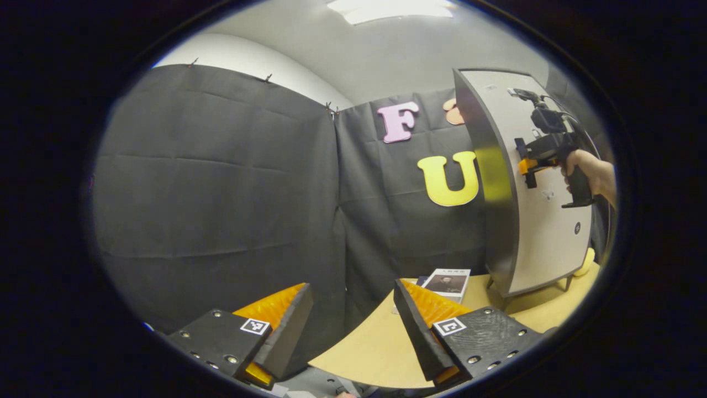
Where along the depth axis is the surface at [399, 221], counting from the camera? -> ~1001 mm
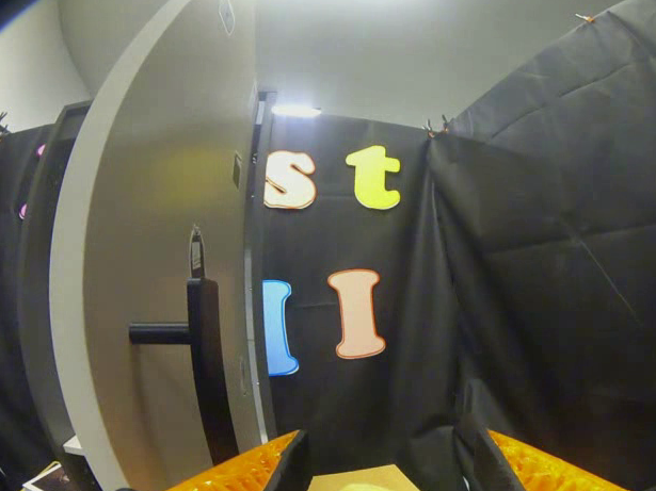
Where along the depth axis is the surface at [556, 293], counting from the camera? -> ~606 mm
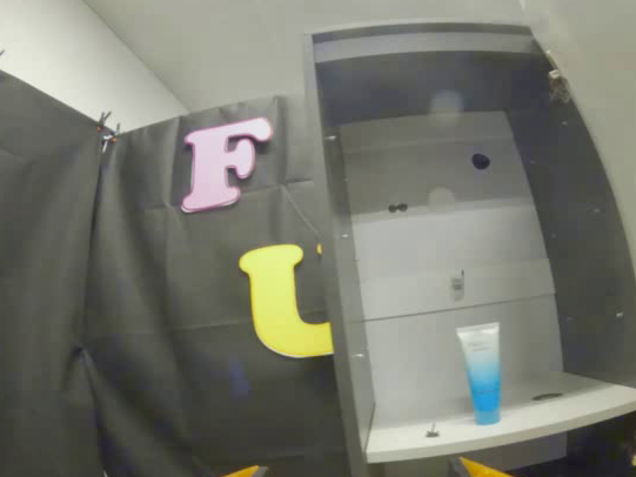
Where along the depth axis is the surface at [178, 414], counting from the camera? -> ~876 mm
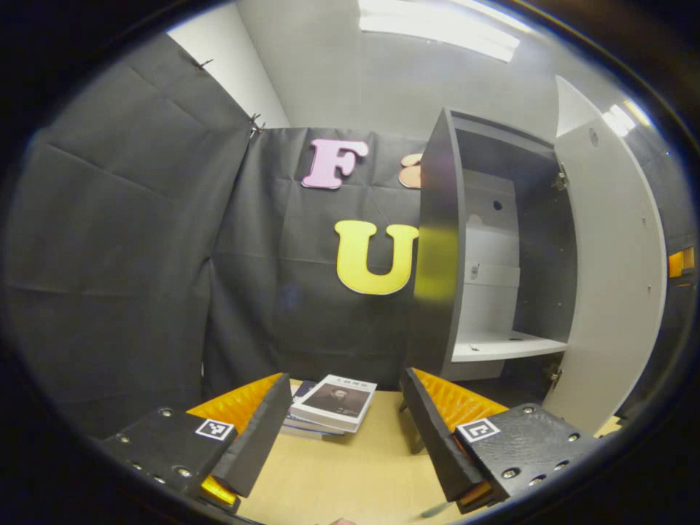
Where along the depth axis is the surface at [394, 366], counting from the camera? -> ~870 mm
